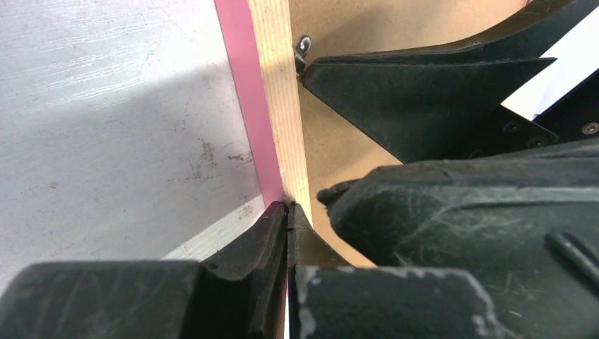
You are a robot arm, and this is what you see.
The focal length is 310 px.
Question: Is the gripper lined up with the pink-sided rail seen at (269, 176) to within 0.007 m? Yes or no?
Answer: no

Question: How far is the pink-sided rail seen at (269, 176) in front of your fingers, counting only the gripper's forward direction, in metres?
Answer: Depth-wise, along the approach, the pink-sided rail seen at (269, 176) lies in front of the fingers by 0.007 m.

